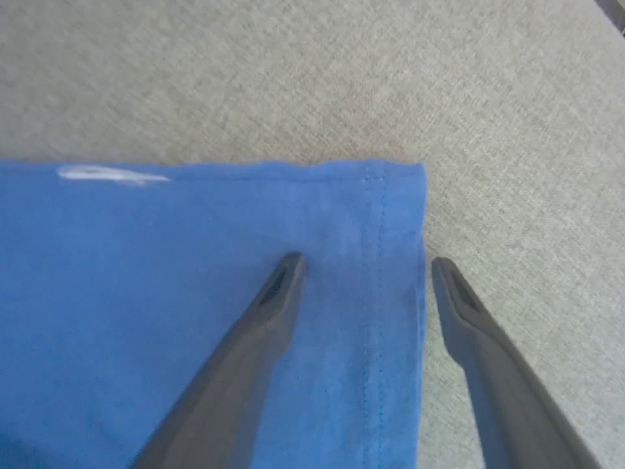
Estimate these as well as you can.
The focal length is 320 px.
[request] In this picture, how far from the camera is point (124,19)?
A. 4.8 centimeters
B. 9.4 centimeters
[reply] B. 9.4 centimeters
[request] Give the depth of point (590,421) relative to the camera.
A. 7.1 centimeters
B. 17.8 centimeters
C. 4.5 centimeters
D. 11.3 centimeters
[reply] D. 11.3 centimeters
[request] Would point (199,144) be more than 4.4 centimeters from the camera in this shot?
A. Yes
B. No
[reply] A. Yes
